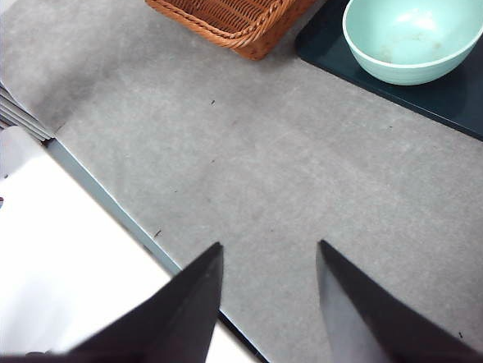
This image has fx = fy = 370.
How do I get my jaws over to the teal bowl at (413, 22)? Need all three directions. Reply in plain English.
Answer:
15 cm right, 7 cm up and 30 cm forward to reach the teal bowl at (413, 22).
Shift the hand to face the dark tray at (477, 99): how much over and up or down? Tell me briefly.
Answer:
19 cm right and 1 cm up in the gripper's frame.
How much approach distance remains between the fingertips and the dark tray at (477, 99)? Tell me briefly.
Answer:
23 cm in the pointing direction.
